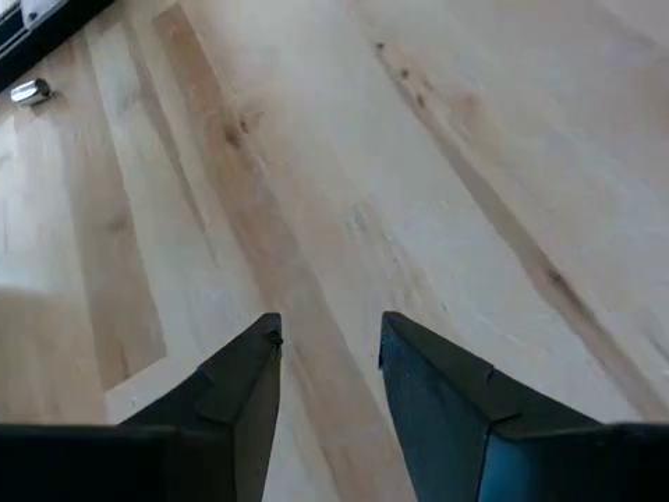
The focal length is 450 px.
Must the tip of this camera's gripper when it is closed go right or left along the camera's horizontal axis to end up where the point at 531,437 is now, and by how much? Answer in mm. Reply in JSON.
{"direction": "right", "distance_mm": 22}

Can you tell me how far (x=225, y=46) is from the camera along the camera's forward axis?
0.30 metres

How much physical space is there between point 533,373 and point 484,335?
0.02m

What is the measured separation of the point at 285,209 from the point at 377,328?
0.263ft

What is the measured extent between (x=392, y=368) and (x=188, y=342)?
0.508 ft

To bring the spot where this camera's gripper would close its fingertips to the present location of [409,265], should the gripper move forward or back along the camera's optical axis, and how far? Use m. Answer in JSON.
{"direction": "forward", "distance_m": 0.092}

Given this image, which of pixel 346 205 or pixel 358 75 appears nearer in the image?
pixel 346 205

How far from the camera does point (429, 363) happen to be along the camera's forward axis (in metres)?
0.08

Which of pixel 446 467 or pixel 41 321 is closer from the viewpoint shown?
pixel 446 467

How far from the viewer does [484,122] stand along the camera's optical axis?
216 mm

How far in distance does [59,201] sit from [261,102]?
16.2 cm

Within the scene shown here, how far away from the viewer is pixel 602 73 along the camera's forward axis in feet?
0.68

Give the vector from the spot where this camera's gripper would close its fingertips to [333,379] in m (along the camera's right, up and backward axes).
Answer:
(-0.001, -0.035, -0.084)

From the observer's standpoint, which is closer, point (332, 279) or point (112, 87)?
point (332, 279)

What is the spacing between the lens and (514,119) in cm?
21.2

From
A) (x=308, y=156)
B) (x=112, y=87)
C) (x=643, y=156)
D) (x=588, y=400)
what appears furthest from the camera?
(x=112, y=87)

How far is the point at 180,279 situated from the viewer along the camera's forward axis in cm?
24.1

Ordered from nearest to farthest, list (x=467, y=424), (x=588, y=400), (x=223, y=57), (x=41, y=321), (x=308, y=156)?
(x=467, y=424) → (x=588, y=400) → (x=308, y=156) → (x=41, y=321) → (x=223, y=57)

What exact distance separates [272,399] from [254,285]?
0.468 ft

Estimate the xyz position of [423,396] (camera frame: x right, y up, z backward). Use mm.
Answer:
(16, -26, -82)

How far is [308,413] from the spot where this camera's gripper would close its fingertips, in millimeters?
96

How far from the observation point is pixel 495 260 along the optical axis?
19.1 cm

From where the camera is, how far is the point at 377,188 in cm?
22.1

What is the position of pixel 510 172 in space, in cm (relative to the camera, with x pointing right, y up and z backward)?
(7.6, 3.4, -20.3)

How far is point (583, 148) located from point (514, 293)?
69mm

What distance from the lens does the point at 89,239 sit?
277 millimetres

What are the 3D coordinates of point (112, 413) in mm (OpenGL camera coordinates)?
(-116, -84, -224)
